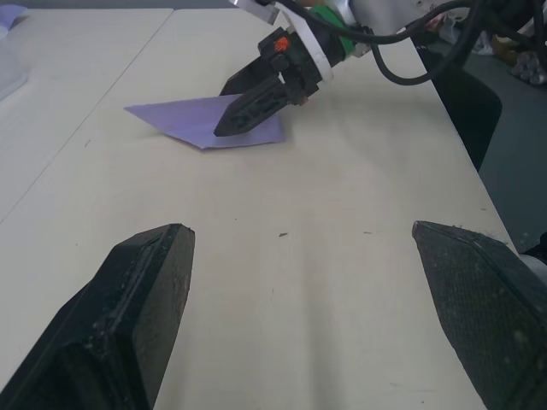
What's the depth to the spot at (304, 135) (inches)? The spot at (304, 135) sits about 12.8 in away.
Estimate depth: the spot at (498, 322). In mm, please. It's about 64 mm away.
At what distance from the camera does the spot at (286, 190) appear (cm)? Estimated at 27.6 cm.
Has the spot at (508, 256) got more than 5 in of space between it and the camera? Nope.
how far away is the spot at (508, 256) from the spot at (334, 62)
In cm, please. Approximately 24.7 cm.
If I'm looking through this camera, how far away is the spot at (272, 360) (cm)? About 18.6 cm from the camera.
